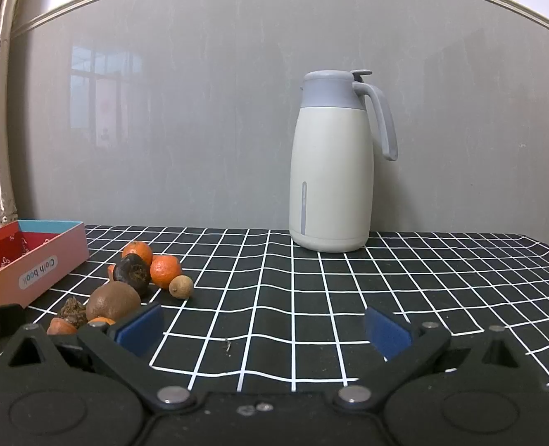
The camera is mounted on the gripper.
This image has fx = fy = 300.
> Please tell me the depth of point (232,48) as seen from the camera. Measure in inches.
Point (232,48) sits about 19.6 inches away.
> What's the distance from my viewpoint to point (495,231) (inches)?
21.4 inches from the camera.
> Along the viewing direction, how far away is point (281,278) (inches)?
14.3 inches.
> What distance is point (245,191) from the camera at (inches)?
About 22.3 inches.
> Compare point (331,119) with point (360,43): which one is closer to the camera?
Point (331,119) is in front.
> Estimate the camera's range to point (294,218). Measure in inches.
The camera is 18.2 inches from point (294,218).
